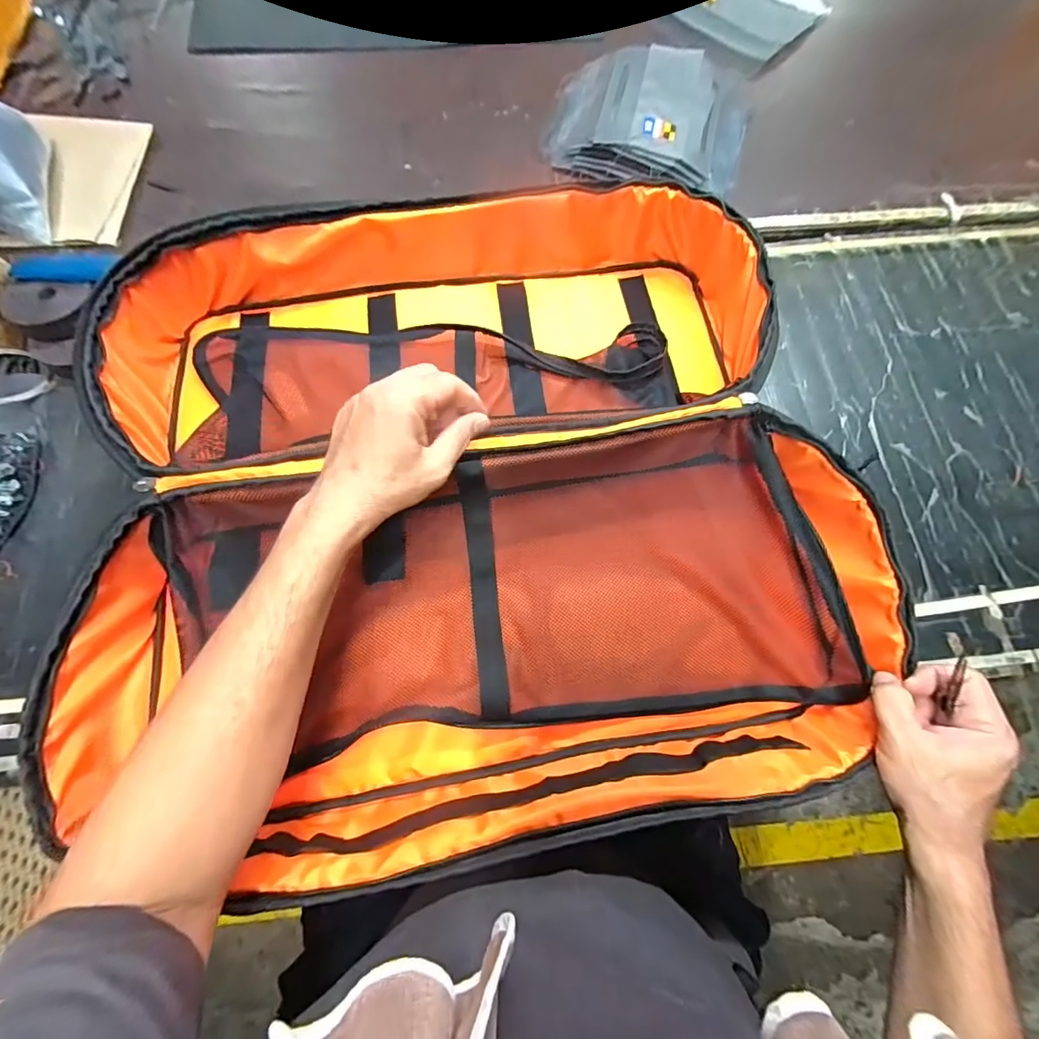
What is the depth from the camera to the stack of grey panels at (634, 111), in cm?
69.3
